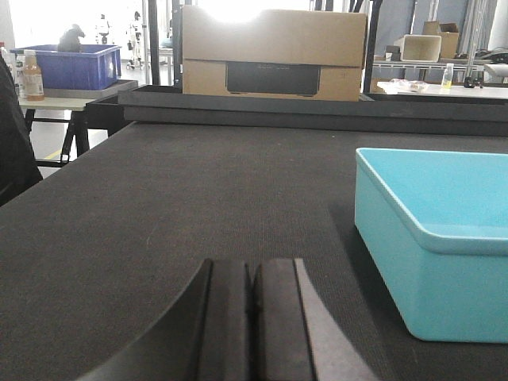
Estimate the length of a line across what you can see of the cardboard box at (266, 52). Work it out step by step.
True span: about 46.7 cm
Edges: (182, 49), (363, 57)
Span in pixels = sqrt((363 - 182)^2 + (57 - 49)^2) = 181 px
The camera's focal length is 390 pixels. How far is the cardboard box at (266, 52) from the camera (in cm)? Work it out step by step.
Distance from the camera = focal length * true span / span in pixels = 390 * 46.7 / 181 = 100.6 cm
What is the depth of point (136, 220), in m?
0.505
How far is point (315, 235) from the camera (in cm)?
48.2
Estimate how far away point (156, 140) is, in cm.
88.8
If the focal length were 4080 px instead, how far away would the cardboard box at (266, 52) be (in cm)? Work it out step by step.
Distance from the camera = focal length * true span / span in pixels = 4080 * 46.7 / 181 = 1052.7 cm
